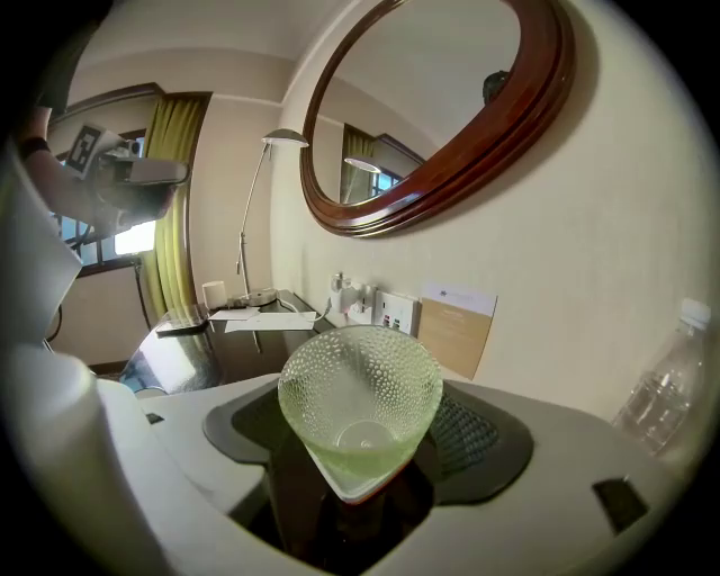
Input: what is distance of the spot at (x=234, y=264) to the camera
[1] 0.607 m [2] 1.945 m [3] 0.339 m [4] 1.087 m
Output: 4
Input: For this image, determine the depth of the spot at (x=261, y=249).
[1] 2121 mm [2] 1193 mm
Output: 2
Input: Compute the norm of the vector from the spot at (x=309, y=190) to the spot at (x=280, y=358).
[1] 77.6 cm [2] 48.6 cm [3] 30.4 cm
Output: 2
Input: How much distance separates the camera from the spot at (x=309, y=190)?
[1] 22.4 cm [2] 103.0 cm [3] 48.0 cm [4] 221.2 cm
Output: 3
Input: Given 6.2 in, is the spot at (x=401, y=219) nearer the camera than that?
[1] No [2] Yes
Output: 1
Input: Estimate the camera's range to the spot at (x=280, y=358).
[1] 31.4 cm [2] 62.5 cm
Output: 1
